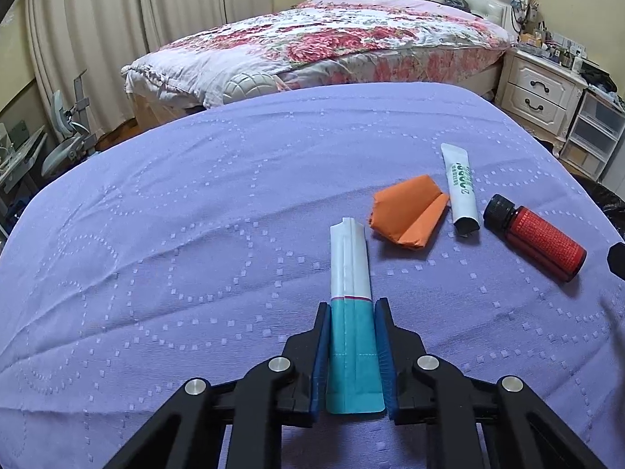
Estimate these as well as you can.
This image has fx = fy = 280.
- Which arrow key, right or left, moves a cursor on this image from the teal-and-white folded packet @ (351, 282) toward the black cap @ (499, 213)?
- right
- If this photo were mirrored left-to-right, would the teal-and-white folded packet @ (351, 282) then appear to the left of the black cap @ (499, 213)?
- no
